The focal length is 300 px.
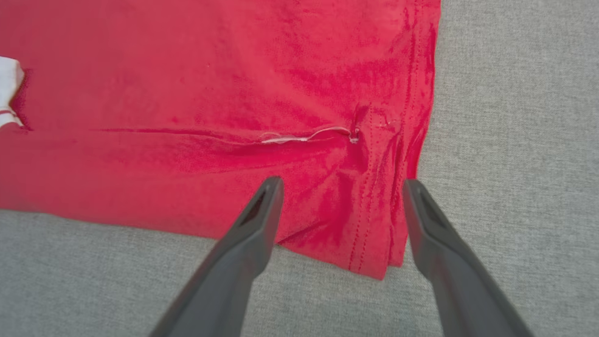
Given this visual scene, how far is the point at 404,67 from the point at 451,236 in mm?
143

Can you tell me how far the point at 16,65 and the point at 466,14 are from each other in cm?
36.2

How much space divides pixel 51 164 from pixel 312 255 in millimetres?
198

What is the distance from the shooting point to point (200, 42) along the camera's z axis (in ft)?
0.764

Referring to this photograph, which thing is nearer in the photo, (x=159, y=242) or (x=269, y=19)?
(x=159, y=242)

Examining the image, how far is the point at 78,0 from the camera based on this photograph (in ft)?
0.939

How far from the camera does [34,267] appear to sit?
0.212m

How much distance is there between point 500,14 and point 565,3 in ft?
0.169

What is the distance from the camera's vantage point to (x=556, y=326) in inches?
5.34

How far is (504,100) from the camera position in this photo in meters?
0.173

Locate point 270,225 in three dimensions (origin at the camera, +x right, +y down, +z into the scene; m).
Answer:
(-0.008, 0.017, 0.090)

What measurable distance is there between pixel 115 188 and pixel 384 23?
0.213 meters

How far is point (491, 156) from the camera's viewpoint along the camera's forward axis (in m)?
0.164

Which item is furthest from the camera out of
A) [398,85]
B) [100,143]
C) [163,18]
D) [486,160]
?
[163,18]

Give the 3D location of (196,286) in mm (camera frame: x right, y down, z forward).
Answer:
(-22, 26, 68)

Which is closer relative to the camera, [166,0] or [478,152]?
[478,152]

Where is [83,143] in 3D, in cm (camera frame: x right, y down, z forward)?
(-15.3, -1.8, 22.5)

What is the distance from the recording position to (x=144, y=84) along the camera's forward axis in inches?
9.07

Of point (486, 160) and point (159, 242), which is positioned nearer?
point (486, 160)

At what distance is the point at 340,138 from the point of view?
0.177 meters

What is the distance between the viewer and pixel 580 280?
0.138 metres

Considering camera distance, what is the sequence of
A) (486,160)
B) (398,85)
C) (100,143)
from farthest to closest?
(100,143), (398,85), (486,160)

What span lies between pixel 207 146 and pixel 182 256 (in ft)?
0.222
